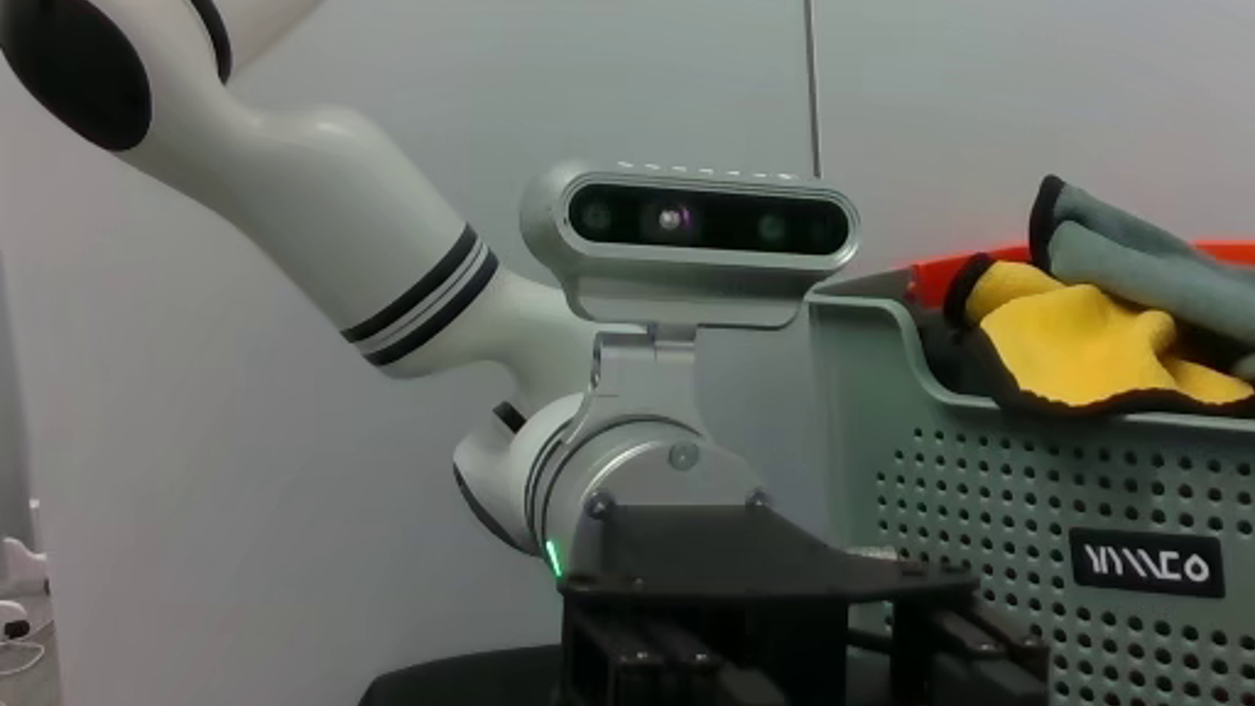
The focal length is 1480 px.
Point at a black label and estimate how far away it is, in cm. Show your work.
Pixel: (1145, 562)
Endpoints: (1073, 559), (1222, 568)
Size in the image = sqrt((1222 - 1073)^2 + (568 - 559)^2) = 149 px
Actual size: about 5.4 cm
Distance from the camera = focal length * actual size / size in the image = 1480 * 5.4 / 149 = 53.6 cm
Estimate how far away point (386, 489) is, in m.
0.747
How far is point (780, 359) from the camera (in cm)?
77.5
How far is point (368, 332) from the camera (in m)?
0.469
